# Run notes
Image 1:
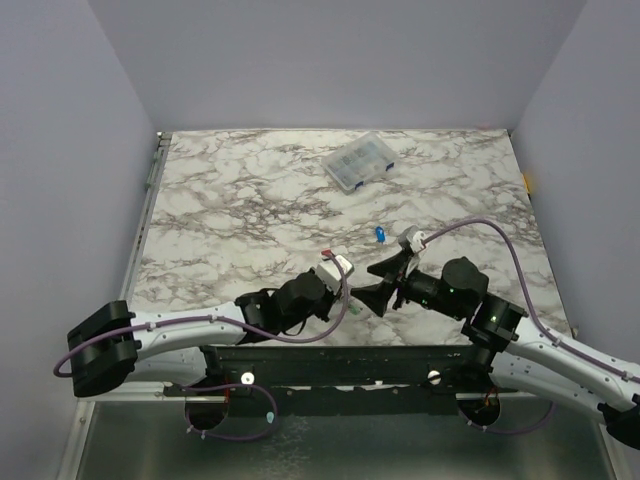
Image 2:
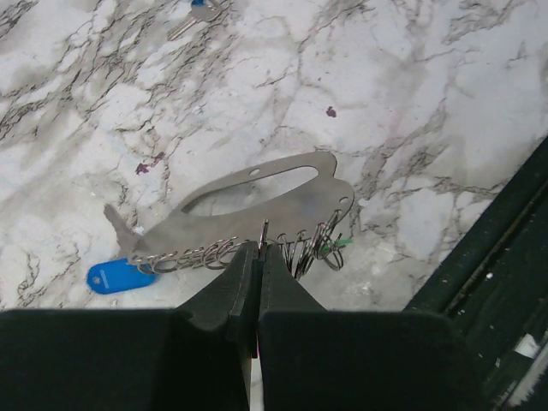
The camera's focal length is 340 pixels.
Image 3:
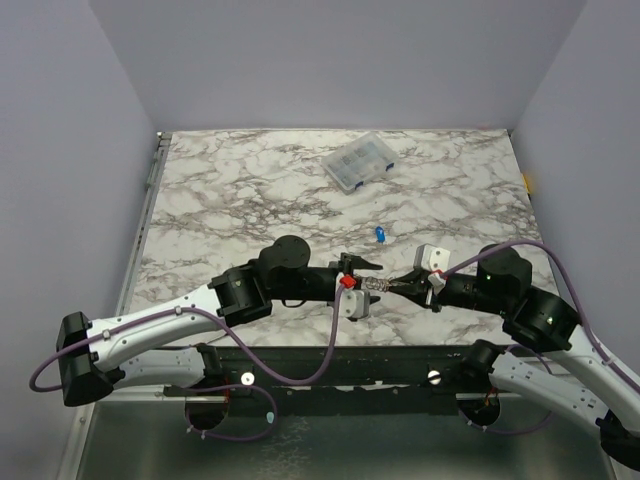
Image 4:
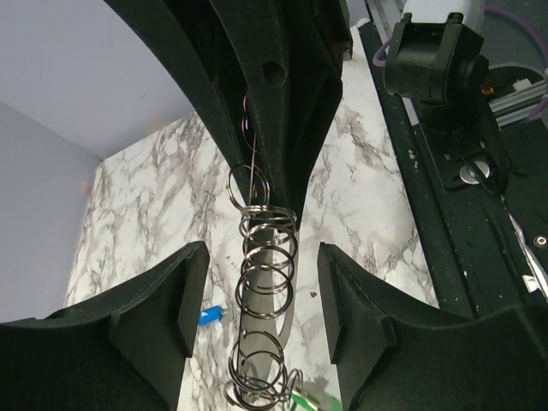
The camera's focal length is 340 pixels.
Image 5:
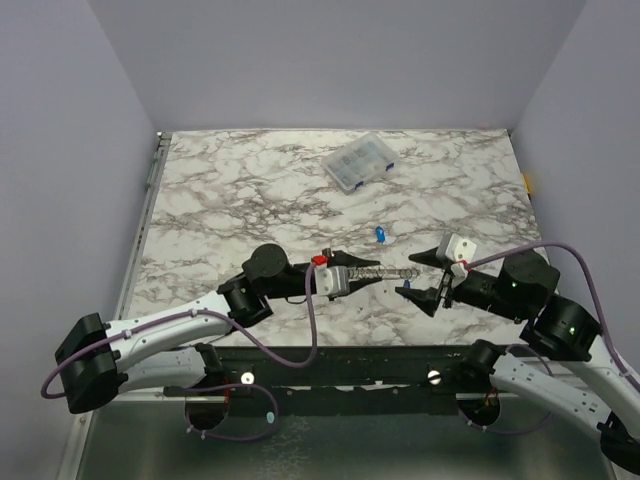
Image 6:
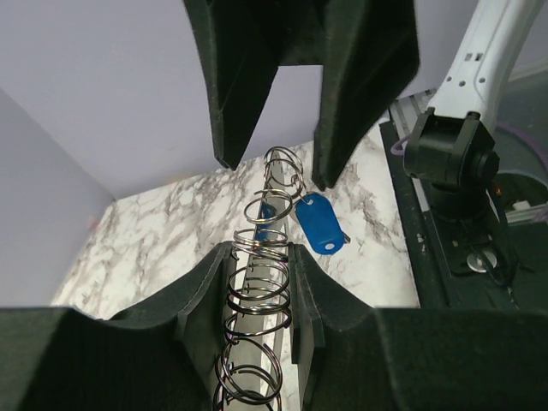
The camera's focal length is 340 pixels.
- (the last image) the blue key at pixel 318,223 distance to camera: 19 cm
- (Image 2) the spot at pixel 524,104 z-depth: 28 cm
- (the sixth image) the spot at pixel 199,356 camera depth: 8 cm
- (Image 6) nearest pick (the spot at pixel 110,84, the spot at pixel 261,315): The spot at pixel 261,315
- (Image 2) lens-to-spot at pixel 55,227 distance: 24 cm
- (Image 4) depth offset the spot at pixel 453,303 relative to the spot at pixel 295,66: 20 cm
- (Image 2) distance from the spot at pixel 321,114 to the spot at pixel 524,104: 17 cm
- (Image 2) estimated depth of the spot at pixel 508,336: 24 cm
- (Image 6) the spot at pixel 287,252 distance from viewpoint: 14 cm
